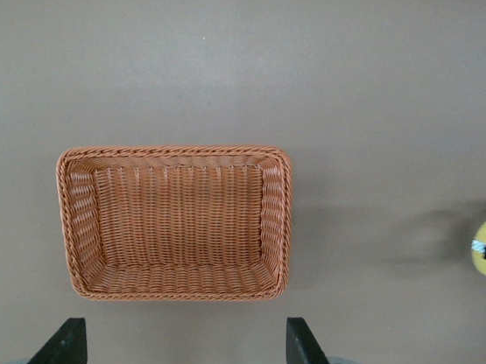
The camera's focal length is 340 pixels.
Question: Should the TCP slide left or right to align with the brown basket near <165, 223>? Tell me briefly.
Answer: Confirmed: left.

Question: From the tips of the fingers, how far forward along the approach axis is the brown basket near <165, 223>? Tell me briefly.
Answer: Approximately 39.9 cm.

